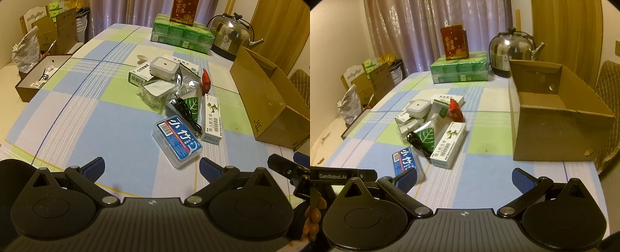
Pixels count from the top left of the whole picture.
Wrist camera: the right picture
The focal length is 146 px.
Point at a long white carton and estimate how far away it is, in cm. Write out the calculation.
Position in the image: (449, 144)
Edges: (440, 140), (459, 148)
Size in the image = √((459 − 440)² + (148 − 140)²) = 21 px
True size ≈ 4.7 cm
Distance = focal length × true size / size in the image = 146 × 4.7 / 21 = 32.7 cm
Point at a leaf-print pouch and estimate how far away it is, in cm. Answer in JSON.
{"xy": [426, 136], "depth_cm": 32.8}
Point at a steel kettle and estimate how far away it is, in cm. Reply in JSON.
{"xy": [511, 52], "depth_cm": 55.2}
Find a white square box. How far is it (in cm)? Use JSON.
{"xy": [418, 105], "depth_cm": 40.5}
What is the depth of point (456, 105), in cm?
38.4
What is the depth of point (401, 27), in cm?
126.1
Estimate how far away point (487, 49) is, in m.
1.359
